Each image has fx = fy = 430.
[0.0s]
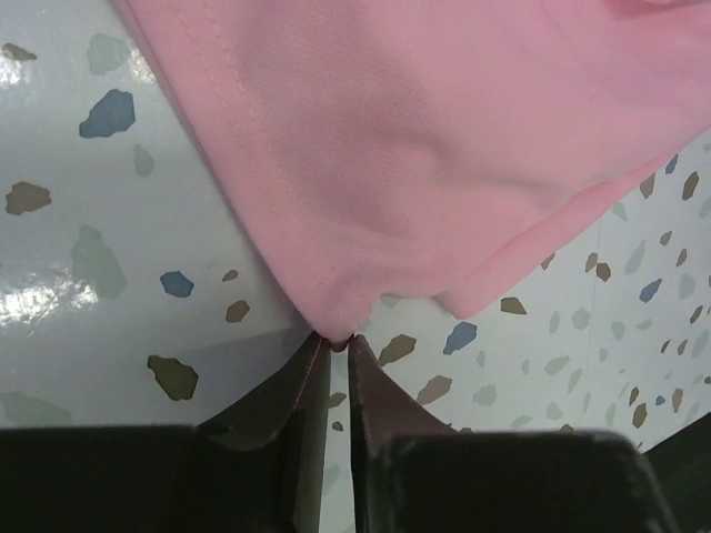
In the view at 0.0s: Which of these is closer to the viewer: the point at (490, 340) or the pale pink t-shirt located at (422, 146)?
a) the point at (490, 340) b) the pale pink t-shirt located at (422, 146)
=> b) the pale pink t-shirt located at (422, 146)
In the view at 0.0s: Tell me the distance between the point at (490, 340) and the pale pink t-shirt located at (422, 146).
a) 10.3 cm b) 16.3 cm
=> a) 10.3 cm
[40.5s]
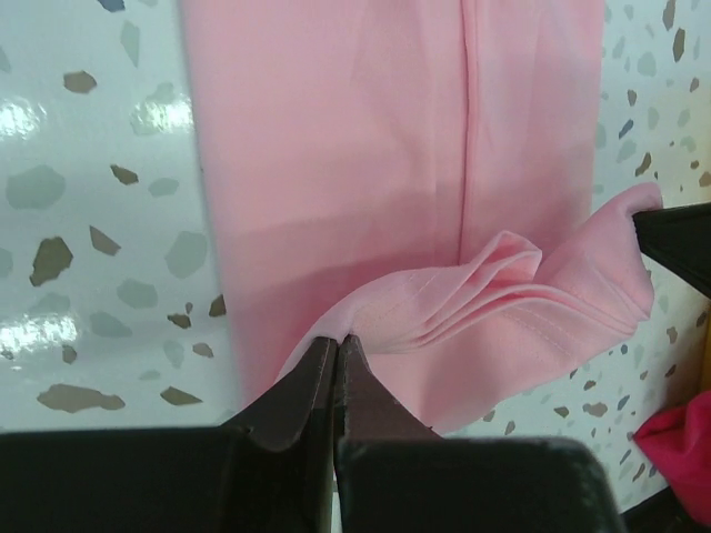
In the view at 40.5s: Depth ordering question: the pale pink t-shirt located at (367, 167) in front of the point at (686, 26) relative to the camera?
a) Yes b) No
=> a) Yes
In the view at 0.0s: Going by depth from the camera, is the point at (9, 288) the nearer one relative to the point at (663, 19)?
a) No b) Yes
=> b) Yes
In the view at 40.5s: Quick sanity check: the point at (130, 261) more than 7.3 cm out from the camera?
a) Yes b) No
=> a) Yes
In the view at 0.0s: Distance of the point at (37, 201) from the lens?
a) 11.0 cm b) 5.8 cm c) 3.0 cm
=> a) 11.0 cm
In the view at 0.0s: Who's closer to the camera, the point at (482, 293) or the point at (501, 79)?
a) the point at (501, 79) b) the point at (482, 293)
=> a) the point at (501, 79)
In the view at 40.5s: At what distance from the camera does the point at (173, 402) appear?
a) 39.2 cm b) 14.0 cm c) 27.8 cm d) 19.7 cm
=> d) 19.7 cm
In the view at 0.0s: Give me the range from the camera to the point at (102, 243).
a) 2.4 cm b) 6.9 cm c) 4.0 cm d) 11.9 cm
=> d) 11.9 cm
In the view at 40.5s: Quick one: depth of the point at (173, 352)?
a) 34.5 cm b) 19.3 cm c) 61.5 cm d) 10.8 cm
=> b) 19.3 cm
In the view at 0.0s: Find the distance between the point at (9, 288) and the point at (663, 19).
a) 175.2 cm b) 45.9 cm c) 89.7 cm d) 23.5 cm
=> d) 23.5 cm
